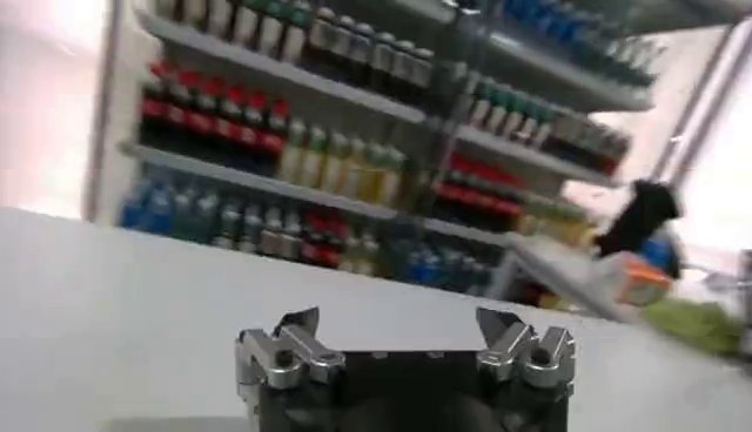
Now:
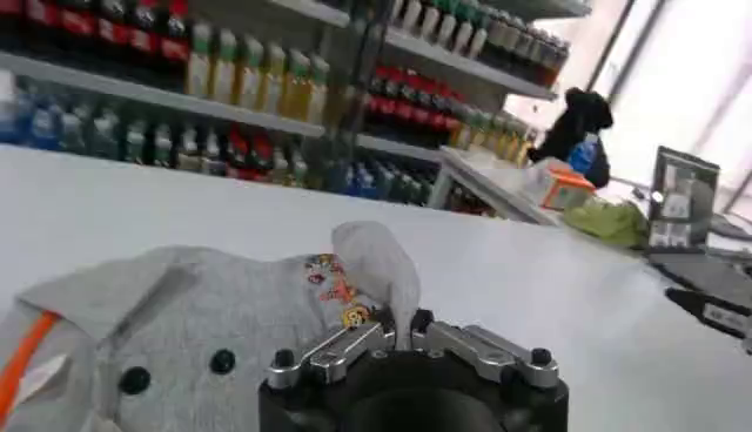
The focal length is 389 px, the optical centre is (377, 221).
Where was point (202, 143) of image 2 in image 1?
[285, 222]
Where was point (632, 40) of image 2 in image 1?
[696, 128]
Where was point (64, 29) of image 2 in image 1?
[189, 127]
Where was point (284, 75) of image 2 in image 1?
[364, 164]
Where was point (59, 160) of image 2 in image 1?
[211, 252]
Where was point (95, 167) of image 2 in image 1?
[237, 258]
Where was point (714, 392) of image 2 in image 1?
out of view
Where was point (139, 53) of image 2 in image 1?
[245, 146]
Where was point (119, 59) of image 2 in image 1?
[227, 150]
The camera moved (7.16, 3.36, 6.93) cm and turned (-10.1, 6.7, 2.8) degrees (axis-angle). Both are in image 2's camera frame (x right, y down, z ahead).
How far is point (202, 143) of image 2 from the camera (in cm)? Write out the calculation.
In image 1: (285, 222)
Lens distortion: small
Corrected for the turn = (285, 222) rotated by (10.1, -6.7, -2.8) degrees = (232, 157)
Disparity in x = 232 - 202 = 30 px
Pixels from centre = 232 - 377 = -145 px
Depth = (focal length * move right - pixels from centre * move ahead) / disparity = (389 * 7.16 - (-145) * 6.93) / 30 = (2785.24 - (-1004.85)) / 30 = 3790.09 / 30 = 126.3 cm
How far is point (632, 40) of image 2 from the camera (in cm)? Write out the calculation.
In image 1: (696, 128)
Lens distortion: small
Corrected for the turn = (696, 128) rotated by (10.1, -6.7, -2.8) degrees = (636, 49)
Disparity in y = 49 - 40 = 9 px, too small to triangulate
Depth by eye ≈ 244.3 cm
